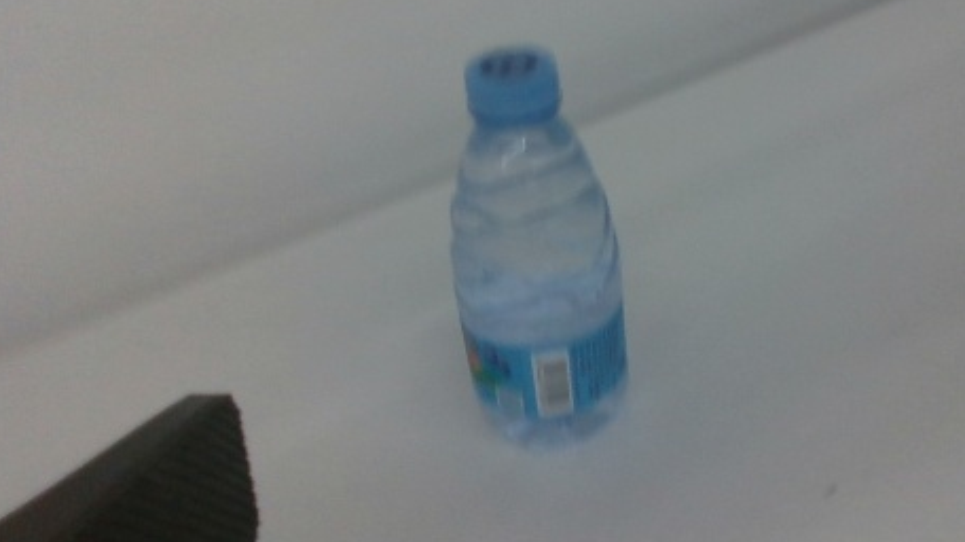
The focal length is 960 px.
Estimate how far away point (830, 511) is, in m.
0.351
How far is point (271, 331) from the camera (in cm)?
46.1
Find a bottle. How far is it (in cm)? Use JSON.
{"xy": [534, 240], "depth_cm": 33.8}
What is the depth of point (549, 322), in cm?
35.2
